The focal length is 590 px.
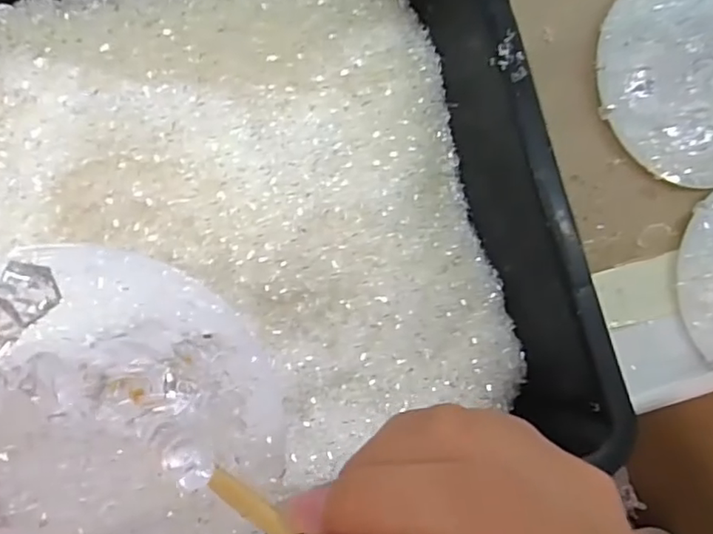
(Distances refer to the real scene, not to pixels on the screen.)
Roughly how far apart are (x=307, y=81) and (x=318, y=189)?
53 millimetres

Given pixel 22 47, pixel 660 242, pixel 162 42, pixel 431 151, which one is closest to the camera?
pixel 22 47

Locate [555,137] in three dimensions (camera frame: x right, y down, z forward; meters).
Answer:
(0.118, -0.075, 0.363)

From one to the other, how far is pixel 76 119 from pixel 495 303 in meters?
0.203

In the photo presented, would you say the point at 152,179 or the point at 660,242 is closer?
the point at 152,179

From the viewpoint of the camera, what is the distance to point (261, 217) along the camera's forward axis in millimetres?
264

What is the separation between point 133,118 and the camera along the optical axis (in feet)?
0.808

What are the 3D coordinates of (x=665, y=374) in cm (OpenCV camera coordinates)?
(18.2, 6.5, 35.0)

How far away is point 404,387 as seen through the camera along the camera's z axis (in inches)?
11.19

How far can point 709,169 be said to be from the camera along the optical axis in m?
0.361

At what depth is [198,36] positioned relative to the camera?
0.269m

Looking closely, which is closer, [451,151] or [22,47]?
[22,47]

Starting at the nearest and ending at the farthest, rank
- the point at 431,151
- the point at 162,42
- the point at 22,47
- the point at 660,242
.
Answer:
the point at 22,47 < the point at 162,42 < the point at 431,151 < the point at 660,242

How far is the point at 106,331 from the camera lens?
0.574 ft

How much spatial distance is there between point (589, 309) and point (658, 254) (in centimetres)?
13.8

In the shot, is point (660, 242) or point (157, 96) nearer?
point (157, 96)

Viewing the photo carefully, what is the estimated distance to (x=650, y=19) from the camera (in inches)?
14.19

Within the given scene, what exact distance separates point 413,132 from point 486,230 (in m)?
0.060

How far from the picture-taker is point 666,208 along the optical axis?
361mm

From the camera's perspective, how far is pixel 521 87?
0.246 m

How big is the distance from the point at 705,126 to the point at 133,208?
31.6 cm

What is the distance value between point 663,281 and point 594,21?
157 mm

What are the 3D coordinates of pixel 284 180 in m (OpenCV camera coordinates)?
(-0.033, -0.038, 0.266)
